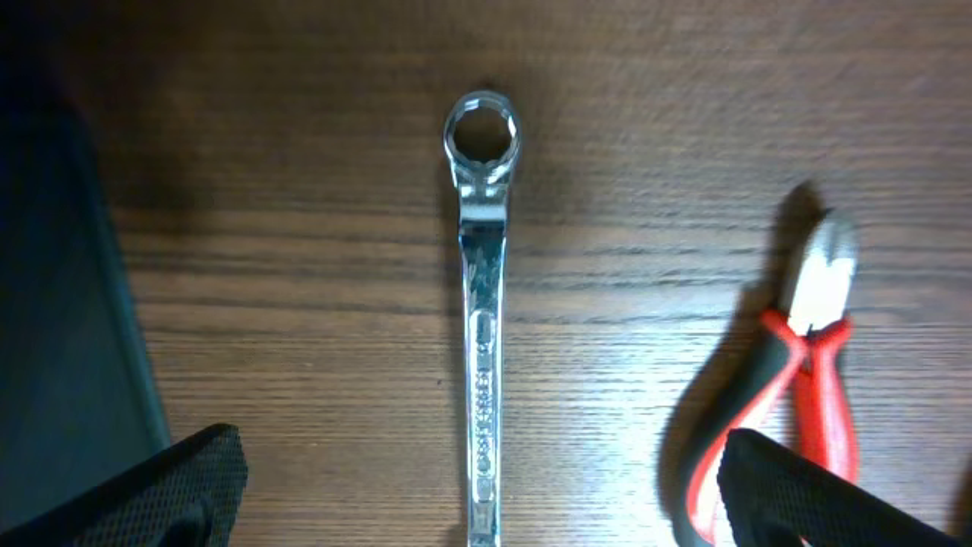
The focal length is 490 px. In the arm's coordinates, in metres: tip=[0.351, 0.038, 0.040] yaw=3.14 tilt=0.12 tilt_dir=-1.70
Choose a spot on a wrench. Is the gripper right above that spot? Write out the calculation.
Wrench: at (480, 180)
Spot straight below the gripper: (479, 359)
Error right in the picture ≈ 0.000 m
Error up in the picture ≈ 0.047 m
Picture right, in the arm's axes = (cos(yaw), sin(yaw)) = (cos(3.14), sin(3.14)) = (-1.000, 0.002)
Picture up, in the arm's axes = (-sin(yaw), cos(yaw)) = (-0.002, -1.000)
Move = error right · picture right + error up · picture up = 0.000 · (-1.000, 0.002) + 0.047 · (-0.002, -1.000) = (0.000, -0.047) m
Target = tip + move = (0.351, 0.038) + (0.000, -0.047) = (0.351, -0.009) m
Length of the move = √(0.000² + (-0.047)²) = 0.047 m
Lined up (within 0.02 m)? 0.047 ≥ 0.02, so no
